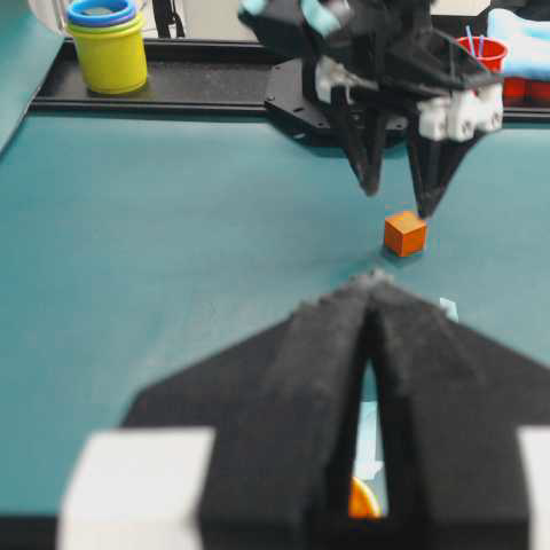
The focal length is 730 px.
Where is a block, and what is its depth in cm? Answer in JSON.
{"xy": [405, 234], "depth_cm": 53.7}
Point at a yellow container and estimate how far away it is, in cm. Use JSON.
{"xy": [107, 46], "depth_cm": 71.6}
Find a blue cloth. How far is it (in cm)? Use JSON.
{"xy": [549, 52], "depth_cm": 75.9}
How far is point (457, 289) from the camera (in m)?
0.53
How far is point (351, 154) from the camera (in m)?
0.45
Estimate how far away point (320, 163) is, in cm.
66.1
